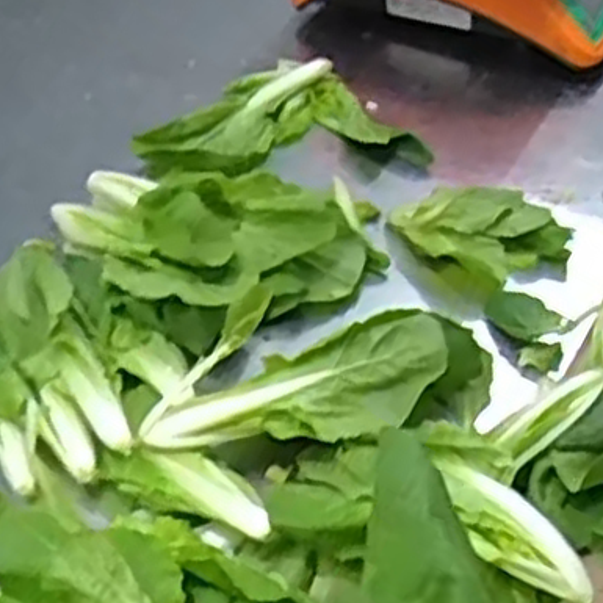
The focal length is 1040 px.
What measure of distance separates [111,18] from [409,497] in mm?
797

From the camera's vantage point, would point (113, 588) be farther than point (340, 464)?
No

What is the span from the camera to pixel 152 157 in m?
0.78

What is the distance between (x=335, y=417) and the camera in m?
0.57

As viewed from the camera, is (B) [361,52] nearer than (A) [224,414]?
No

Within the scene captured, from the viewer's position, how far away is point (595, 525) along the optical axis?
1.739 feet

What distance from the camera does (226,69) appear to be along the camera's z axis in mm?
884

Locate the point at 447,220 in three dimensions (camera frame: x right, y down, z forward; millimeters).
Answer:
(99, -55, 700)

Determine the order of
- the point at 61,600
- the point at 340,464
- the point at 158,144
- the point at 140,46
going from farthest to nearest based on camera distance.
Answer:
the point at 140,46 → the point at 158,144 → the point at 340,464 → the point at 61,600

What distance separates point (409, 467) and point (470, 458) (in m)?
0.28

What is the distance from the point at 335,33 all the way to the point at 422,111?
0.481 ft

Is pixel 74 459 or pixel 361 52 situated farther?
pixel 361 52

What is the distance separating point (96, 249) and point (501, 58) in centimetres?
38.0

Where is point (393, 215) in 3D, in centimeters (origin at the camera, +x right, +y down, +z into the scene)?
(6.4, -5.9, 71.4)

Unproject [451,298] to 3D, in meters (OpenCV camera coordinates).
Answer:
(0.101, -0.002, 0.695)

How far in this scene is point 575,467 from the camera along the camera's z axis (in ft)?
1.80

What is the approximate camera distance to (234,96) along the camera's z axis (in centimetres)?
81.9

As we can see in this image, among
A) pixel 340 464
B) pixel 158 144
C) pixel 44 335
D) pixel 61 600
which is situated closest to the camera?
pixel 61 600

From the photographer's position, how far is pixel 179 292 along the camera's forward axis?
62.8 centimetres

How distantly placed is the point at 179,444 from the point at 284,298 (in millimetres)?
130

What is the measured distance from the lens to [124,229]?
2.280 ft

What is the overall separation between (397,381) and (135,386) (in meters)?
0.16

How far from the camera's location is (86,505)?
585mm
